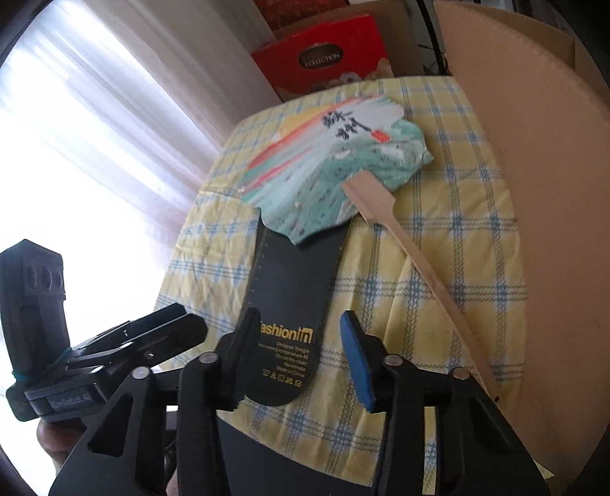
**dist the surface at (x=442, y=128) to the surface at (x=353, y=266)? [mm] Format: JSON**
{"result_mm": 160}

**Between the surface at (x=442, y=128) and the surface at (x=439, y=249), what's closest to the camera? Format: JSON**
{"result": "surface at (x=439, y=249)"}

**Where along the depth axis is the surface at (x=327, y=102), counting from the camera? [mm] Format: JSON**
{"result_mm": 256}

